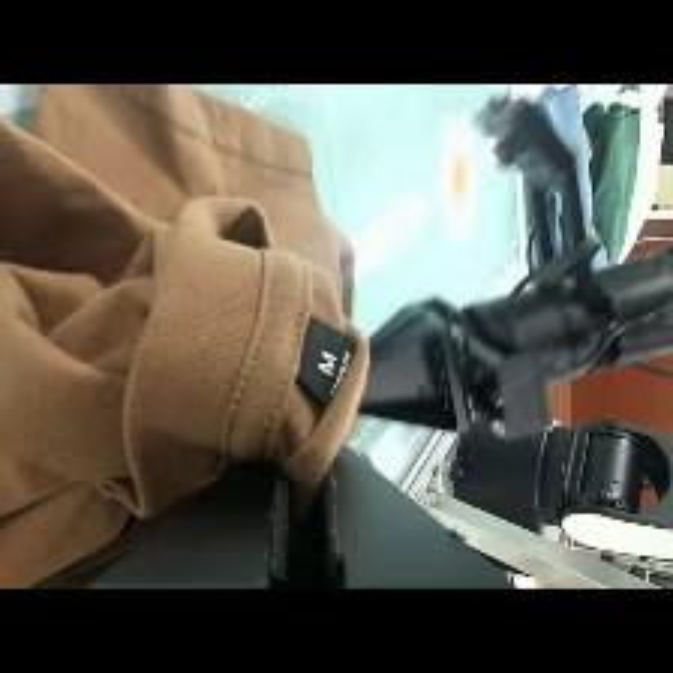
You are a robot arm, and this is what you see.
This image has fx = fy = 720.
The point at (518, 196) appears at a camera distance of 76.0 centimeters.
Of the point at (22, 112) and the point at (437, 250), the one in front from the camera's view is the point at (22, 112).
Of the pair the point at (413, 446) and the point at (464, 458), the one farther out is the point at (464, 458).
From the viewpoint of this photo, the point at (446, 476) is 61.4 centimeters away.
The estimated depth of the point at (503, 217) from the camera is 71.7 centimeters.
